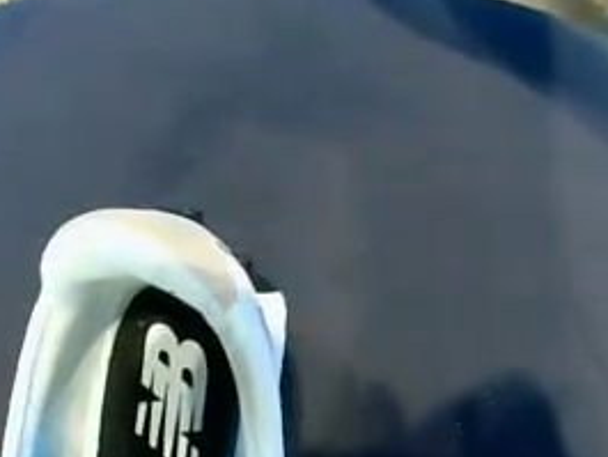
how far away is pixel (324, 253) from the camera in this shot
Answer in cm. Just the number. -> 24.2
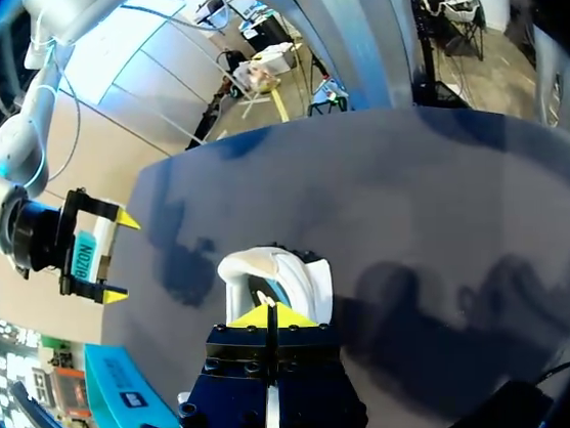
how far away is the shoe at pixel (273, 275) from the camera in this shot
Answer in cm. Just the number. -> 17.4
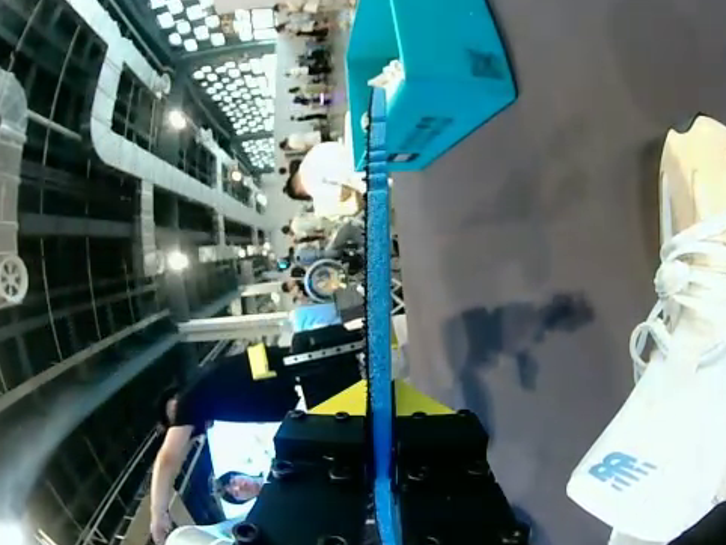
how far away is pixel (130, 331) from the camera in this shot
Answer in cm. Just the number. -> 527.3
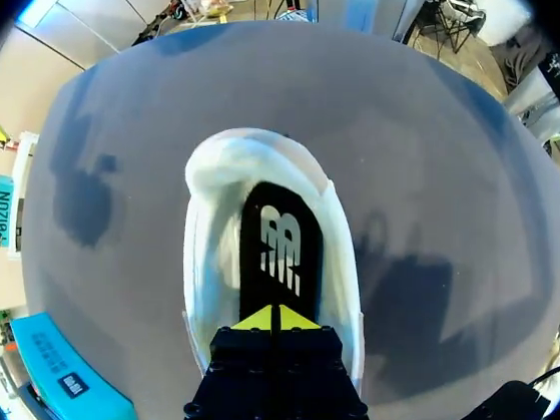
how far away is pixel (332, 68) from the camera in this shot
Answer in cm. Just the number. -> 19.3
